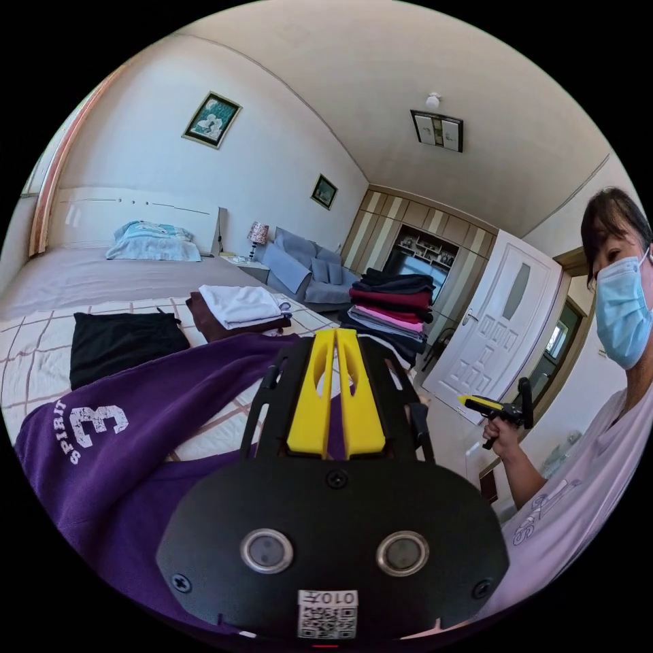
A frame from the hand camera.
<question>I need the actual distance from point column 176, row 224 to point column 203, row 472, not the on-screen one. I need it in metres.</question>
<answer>Close to 1.96 m.</answer>
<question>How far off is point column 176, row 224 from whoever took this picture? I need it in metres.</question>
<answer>About 1.21 m from the camera.</answer>
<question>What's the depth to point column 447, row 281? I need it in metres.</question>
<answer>I'd estimate 3.04 m.</answer>
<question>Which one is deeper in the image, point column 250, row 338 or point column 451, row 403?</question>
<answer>Point column 451, row 403 is the more distant one.</answer>
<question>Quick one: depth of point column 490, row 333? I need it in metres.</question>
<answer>That's 1.48 m.</answer>
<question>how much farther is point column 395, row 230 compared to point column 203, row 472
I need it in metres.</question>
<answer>Point column 395, row 230 is farther by 3.09 m.</answer>
